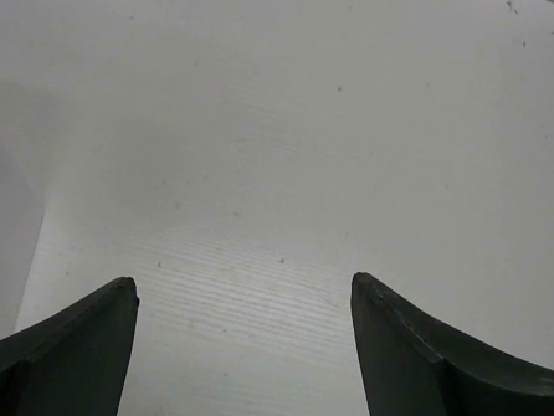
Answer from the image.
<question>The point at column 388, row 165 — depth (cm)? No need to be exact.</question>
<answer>approx. 40 cm</answer>
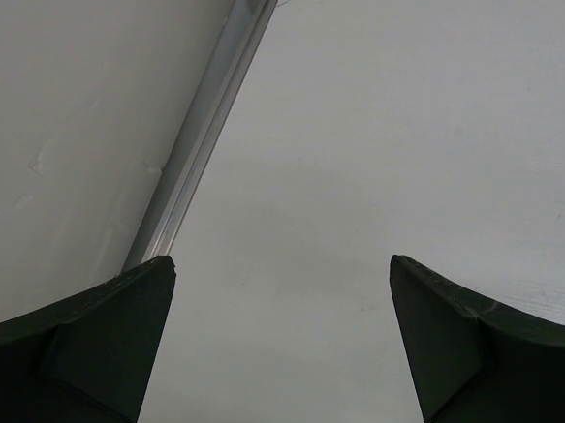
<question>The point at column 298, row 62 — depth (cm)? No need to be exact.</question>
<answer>approx. 45 cm</answer>
